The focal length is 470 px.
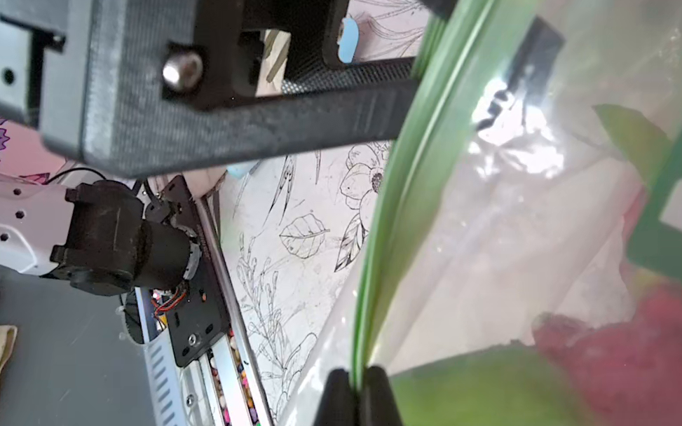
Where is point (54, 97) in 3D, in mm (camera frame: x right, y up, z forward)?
(-50, 19, 82)

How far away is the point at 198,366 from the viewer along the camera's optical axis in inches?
19.86

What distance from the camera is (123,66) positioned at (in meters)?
0.075

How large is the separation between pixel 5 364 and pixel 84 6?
2.585ft

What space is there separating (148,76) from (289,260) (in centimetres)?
40.2

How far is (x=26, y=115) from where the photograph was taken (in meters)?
0.087

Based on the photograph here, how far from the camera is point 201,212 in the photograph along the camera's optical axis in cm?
56.2

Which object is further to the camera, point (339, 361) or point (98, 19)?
point (339, 361)

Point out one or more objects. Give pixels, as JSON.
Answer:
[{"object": "zip-top bag", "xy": [553, 211]}]

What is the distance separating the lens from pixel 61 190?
42.6cm

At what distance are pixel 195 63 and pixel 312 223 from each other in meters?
0.385

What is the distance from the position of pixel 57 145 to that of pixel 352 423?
6.9 centimetres

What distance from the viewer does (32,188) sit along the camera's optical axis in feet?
1.351

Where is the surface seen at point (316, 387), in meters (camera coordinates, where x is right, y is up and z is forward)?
(-0.006, -0.040, 0.128)

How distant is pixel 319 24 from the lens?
144mm

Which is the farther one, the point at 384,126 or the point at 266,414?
the point at 266,414

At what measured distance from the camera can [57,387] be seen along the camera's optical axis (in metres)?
0.625

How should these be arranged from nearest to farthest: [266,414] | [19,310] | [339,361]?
[339,361]
[266,414]
[19,310]
